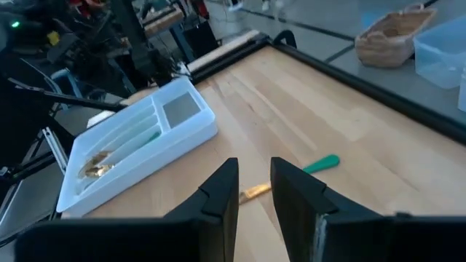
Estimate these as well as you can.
Should the end effector go left or right so it's aligned with the green handle?
A) left
B) right
B
The green handle: still ahead of the fingertips after they advance 50 centimetres in the direction they face?
A) No
B) Yes
A
